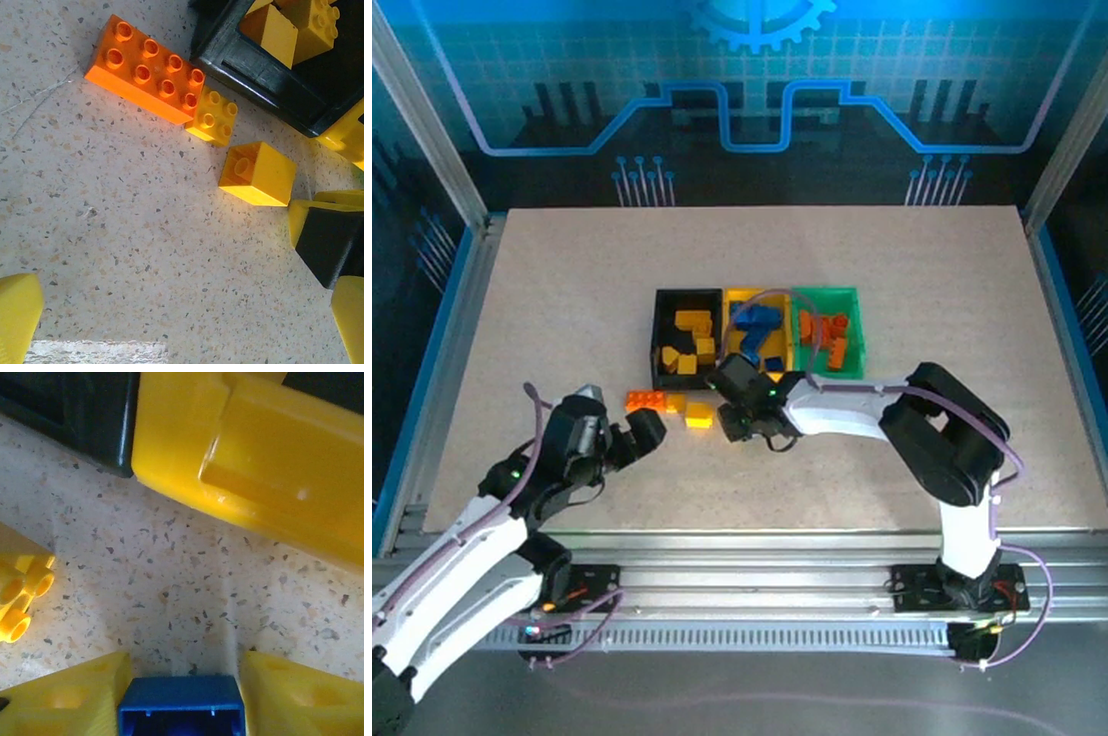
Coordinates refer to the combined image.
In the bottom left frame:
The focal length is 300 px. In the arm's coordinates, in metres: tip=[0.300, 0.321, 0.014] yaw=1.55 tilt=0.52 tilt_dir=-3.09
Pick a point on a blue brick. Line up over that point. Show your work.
Blue brick: pixel (180, 706)
Where the gripper would land: (185, 667)
Error right in the picture ≈ -0.001 m
Error up in the picture ≈ -0.005 m
Picture right, in the arm's axes = (cos(yaw), sin(yaw)) = (cos(1.55), sin(1.55)) = (0.021, 1.000)
Picture up, in the arm's axes = (-sin(yaw), cos(yaw)) = (-1.000, 0.021)
Move = error right × picture right + error up × picture up = -0.001 × (0.021, 1.000) + (-0.005) × (-1.000, 0.021) = (0.005, -0.001) m
Target = tip + move = (0.300, 0.321) + (0.005, -0.001) = (0.305, 0.320) m
Length of the move = √(0.005² + (-0.001)²) = 0.005 m
Already lined up (within 0.02 m)? 0.005 < 0.02, so yes
